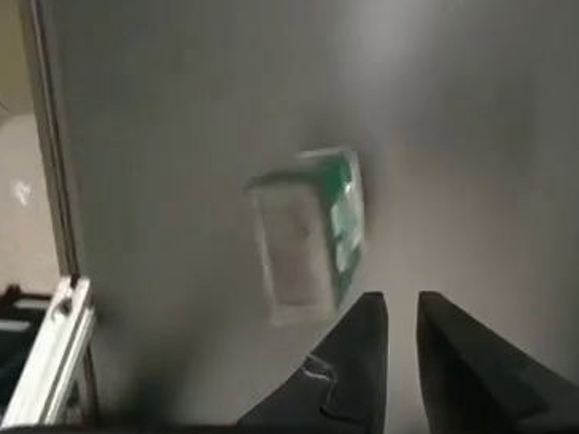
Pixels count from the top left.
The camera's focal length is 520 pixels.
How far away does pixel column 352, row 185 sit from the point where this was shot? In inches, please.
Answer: Roughly 9.7 in from the viewpoint.
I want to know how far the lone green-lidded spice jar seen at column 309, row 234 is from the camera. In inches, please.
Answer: Estimated at 7.9 in.
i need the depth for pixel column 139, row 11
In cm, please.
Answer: 28.9 cm.
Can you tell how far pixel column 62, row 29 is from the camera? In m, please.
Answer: Its depth is about 0.304 m.
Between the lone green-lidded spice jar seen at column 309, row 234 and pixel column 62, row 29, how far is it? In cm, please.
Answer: My estimate is 20.0 cm.
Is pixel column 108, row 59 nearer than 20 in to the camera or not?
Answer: Yes.
